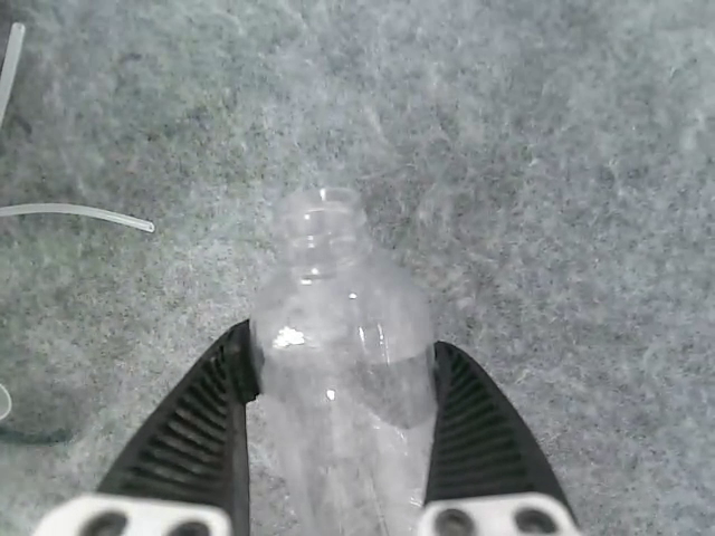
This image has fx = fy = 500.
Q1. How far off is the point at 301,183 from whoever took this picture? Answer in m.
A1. 0.175 metres

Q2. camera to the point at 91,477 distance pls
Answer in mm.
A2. 185 millimetres

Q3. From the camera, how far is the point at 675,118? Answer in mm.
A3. 171 millimetres

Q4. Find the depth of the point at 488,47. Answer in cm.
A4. 16.9 centimetres

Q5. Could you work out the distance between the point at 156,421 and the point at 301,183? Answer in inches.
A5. 4.0 inches

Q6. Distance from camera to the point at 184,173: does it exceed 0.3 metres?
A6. Nope

